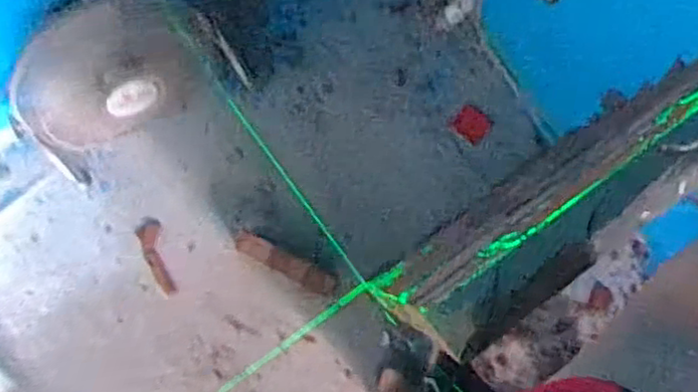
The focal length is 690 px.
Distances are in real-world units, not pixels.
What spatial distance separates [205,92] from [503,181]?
0.64 meters

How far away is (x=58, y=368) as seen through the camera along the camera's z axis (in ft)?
4.69

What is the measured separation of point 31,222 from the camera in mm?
1385

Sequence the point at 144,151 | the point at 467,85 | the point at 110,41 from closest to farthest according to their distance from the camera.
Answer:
1. the point at 110,41
2. the point at 144,151
3. the point at 467,85

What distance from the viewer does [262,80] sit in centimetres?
142.0

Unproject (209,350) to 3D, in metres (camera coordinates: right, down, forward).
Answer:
(-0.283, 0.314, 1.390)

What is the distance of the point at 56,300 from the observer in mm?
1396

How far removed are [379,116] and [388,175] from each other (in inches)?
5.15

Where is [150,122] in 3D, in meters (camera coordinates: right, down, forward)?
(-0.386, -0.142, 1.333)

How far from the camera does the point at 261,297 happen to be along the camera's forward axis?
1.42 m

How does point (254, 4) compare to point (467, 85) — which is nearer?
point (254, 4)

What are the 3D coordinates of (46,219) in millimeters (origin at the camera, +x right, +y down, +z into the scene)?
(-618, 48, 1399)

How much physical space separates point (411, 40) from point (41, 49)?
750 millimetres

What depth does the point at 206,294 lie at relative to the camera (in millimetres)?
1429

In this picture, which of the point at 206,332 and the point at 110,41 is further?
the point at 206,332

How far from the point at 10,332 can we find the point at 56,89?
52.0cm

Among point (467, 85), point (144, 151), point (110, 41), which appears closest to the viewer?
point (110, 41)

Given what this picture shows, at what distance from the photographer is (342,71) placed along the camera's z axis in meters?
1.48

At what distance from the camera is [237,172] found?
1418mm

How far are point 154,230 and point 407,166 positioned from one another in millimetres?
548

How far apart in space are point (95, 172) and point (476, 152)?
0.80 m

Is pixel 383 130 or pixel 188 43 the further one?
pixel 383 130

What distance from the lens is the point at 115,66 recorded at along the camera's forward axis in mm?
1249
